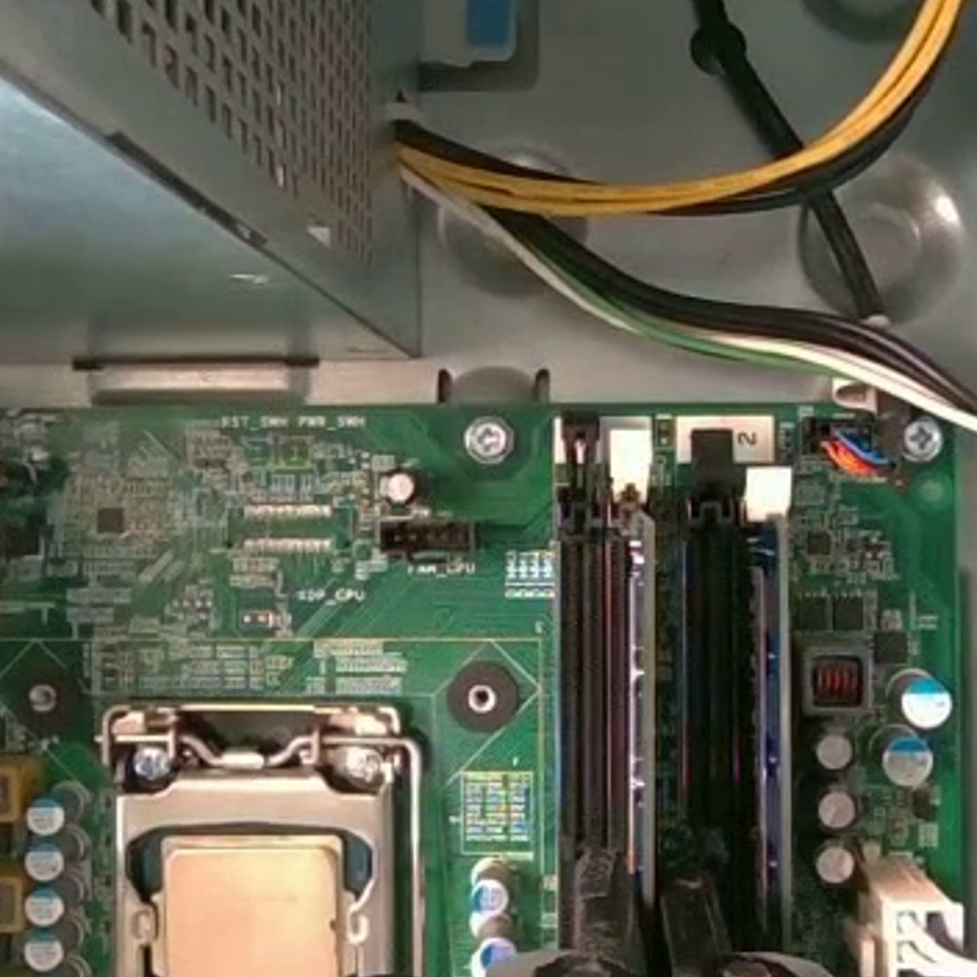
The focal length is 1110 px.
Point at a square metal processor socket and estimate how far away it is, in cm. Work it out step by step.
Pixel: (251, 903)
Edges: (159, 935), (340, 935)
Span in pixels = 340 − 159 = 181 px
Real span ≈ 3.0 cm
Depth = focal length × real span / span in pixels = 1110 × 3.0 / 181 = 18.4 cm
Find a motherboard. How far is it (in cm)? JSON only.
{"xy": [84, 703], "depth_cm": 18.6}
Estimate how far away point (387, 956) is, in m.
0.180
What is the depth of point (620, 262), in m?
0.194
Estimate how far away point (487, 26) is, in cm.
19.6
